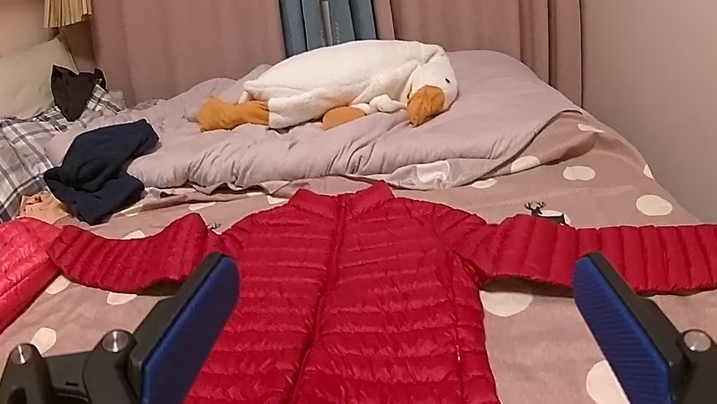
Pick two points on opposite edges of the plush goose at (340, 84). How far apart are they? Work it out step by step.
True size ≈ 58.4 cm
Edge pixels: (244, 88), (455, 80)
Apparent size = √((455 - 244)² + (88 - 80)²) = 211 px
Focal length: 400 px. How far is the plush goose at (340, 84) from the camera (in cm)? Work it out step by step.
Depth = focal length · true size / apparent size = 400 · 58.4 / 211 = 110.7 cm
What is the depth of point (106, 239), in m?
0.631
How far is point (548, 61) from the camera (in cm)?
170.1
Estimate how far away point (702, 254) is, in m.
0.441
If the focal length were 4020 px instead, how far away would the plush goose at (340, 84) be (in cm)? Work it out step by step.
Depth = focal length · true size / apparent size = 4020 · 58.4 / 211 = 1112.6 cm
